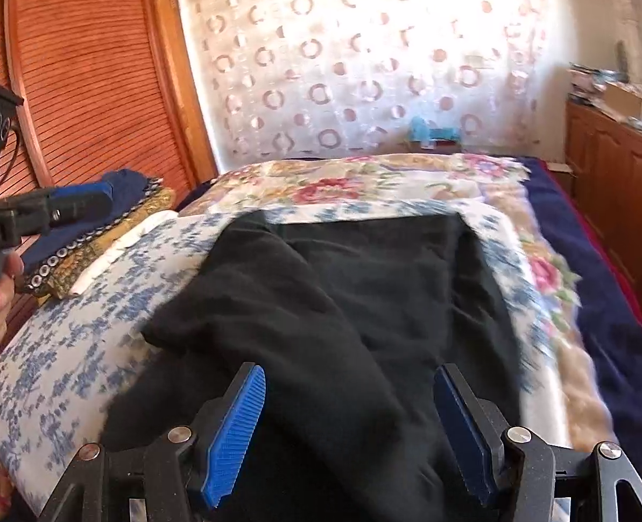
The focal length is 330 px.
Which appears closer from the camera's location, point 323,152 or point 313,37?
point 313,37

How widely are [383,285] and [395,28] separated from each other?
6.205 feet

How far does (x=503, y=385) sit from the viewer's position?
0.499ft

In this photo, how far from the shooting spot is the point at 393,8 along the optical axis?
1.458 meters

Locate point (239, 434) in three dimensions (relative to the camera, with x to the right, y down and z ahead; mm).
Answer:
(-24, 48, 83)

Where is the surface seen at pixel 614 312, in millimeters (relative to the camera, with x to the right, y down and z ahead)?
(548, 87, 445)

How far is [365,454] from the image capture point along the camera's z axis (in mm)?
120

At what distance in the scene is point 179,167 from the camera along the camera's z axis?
1329 millimetres

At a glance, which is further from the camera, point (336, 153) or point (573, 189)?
point (336, 153)

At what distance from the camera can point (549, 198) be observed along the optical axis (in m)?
0.840

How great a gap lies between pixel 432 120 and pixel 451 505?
78.82 inches

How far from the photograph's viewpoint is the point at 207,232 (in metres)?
0.411

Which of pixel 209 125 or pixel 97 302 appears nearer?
pixel 97 302

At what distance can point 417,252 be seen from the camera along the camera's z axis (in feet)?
0.831

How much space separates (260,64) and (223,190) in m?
1.080

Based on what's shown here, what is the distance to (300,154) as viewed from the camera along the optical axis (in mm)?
2145

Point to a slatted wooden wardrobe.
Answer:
(82, 52)

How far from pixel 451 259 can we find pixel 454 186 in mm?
869
